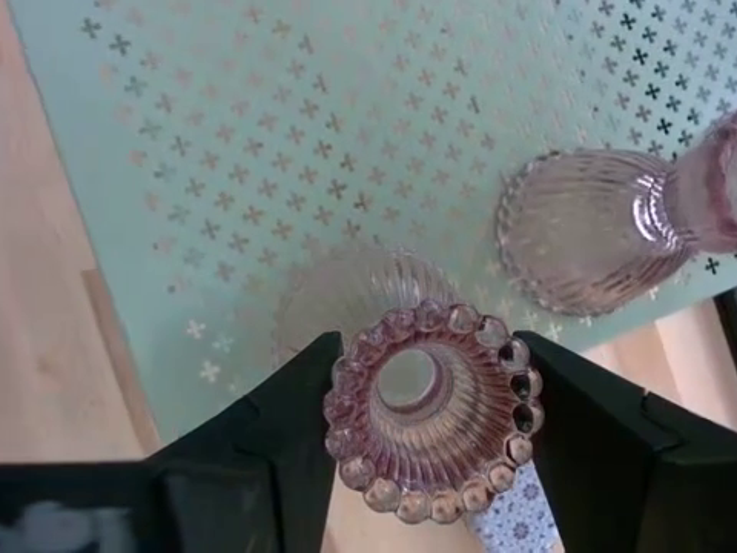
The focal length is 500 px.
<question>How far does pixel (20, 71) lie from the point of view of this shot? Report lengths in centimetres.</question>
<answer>roughly 30.3 centimetres</answer>
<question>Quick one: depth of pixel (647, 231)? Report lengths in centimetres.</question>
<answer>roughly 15.1 centimetres</answer>
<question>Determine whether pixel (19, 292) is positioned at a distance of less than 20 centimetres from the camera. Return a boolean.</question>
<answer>false</answer>
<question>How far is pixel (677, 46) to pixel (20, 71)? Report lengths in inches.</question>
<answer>roughly 14.0 inches</answer>
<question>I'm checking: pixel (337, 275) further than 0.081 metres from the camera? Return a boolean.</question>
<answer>true</answer>
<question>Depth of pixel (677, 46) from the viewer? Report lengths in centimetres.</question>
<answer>roughly 21.6 centimetres</answer>
